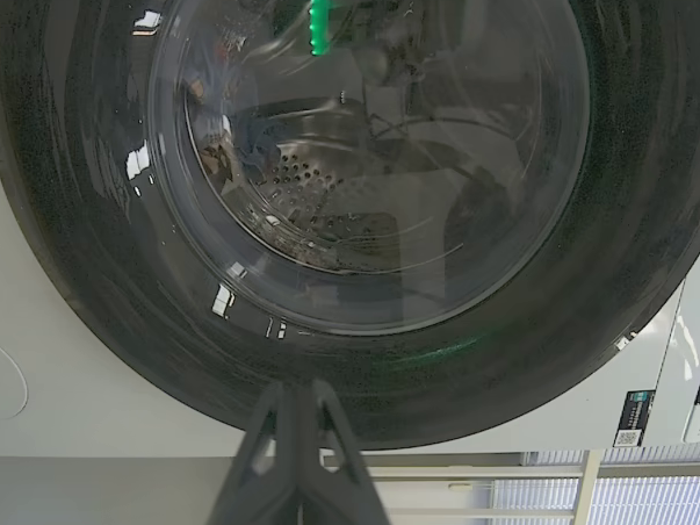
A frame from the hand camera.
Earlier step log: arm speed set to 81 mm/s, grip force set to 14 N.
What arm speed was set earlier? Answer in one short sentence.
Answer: The arm speed was set to 81 mm/s.
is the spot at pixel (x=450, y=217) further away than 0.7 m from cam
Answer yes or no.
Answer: No
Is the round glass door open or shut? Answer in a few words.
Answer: It looks shut.
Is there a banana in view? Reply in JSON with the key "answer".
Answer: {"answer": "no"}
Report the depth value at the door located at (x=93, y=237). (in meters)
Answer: 0.376 m
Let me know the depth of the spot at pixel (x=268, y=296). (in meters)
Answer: 0.447 m
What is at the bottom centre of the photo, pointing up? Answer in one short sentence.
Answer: It is the dark grey gripper.
